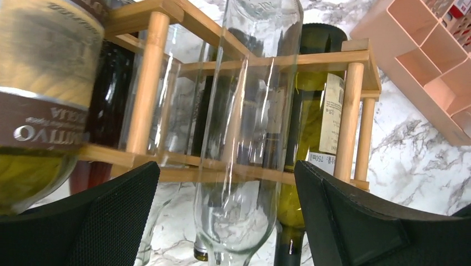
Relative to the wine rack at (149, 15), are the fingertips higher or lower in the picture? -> lower
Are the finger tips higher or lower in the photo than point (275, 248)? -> higher
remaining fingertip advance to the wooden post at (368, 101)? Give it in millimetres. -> ~124 millimetres
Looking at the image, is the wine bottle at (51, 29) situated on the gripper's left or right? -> left
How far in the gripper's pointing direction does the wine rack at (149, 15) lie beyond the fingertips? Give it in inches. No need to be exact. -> ~3 inches
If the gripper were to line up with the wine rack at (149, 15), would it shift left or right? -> left
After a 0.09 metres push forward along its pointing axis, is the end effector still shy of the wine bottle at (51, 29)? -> no
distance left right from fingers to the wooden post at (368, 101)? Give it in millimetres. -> 158 millimetres to the right
